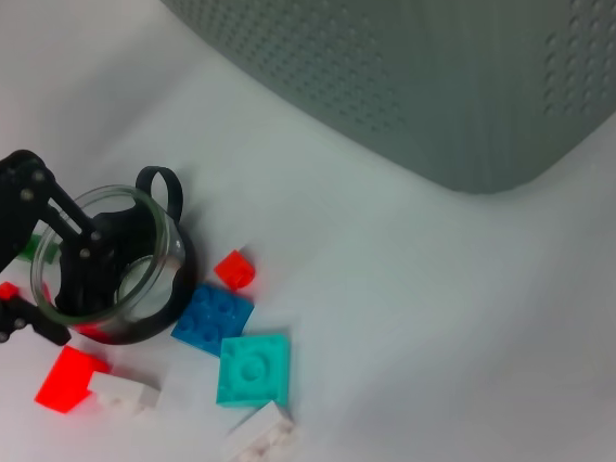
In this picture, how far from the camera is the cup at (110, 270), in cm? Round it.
35 cm
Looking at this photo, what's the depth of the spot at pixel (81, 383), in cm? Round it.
34 cm
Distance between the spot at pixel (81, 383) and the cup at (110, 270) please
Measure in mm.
58 mm
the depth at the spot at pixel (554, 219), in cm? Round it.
30 cm
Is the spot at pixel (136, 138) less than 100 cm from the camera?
Yes
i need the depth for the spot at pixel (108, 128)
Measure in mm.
431 mm
